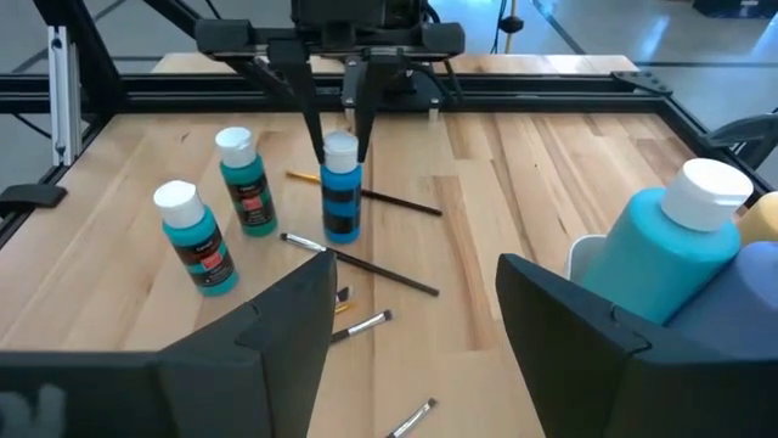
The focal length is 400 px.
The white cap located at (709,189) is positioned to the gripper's right.
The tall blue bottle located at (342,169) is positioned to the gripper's left.
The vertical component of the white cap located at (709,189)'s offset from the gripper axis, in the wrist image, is 1 centimeter up.
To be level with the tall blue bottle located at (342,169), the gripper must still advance 20 centimeters.
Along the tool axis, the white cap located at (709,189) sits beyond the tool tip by 7 centimeters.
